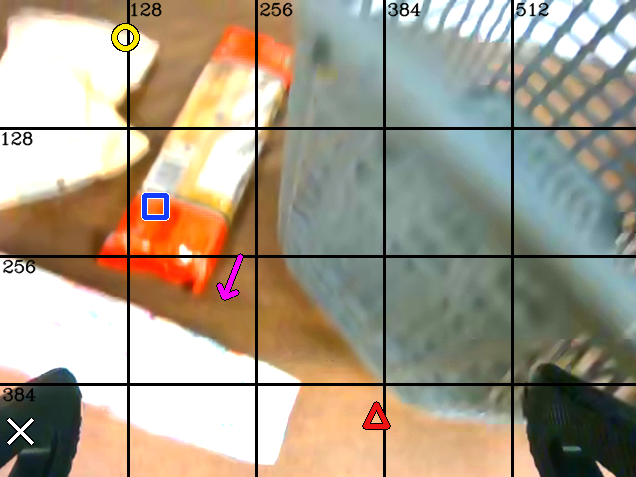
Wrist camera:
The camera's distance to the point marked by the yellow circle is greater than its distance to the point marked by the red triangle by 4.0 inches.
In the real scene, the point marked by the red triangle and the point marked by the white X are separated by 12.5 inches, point to point.
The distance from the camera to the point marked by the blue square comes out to 14.2 inches.
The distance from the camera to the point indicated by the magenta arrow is 14.5 inches.
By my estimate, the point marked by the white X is 2.9 inches from the camera.
